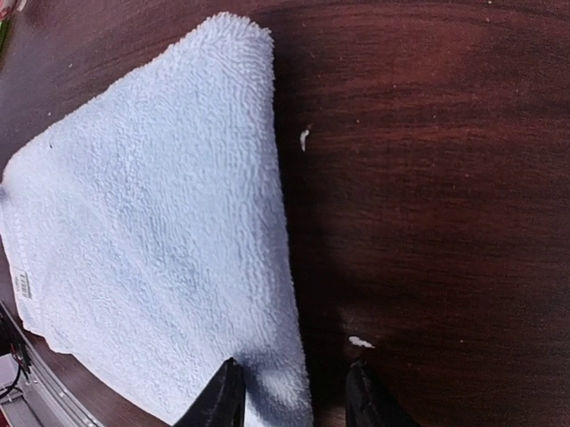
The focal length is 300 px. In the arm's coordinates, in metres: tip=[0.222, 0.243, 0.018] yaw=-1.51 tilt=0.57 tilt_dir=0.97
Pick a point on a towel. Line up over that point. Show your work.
Towel: pixel (143, 230)
Spot straight below the gripper: (294, 373)
Gap right in the picture ≈ -0.062 m
Gap up in the picture ≈ 0.047 m
Picture right, in the arm's axes = (cos(yaw), sin(yaw)) = (cos(-1.51), sin(-1.51)) = (0.061, -0.998)
Picture up, in the arm's axes = (-sin(yaw), cos(yaw)) = (0.998, 0.061)
Move = gap right × picture right + gap up × picture up = -0.062 × (0.061, -0.998) + 0.047 × (0.998, 0.061) = (0.043, 0.065) m
New position = tip + move = (0.222, 0.243) + (0.043, 0.065) = (0.265, 0.308) m
Distance to move = √(0.043² + 0.065²) = 0.078 m
Lined up to begin with (within 0.02 m)? 0.078 ≥ 0.02, so no
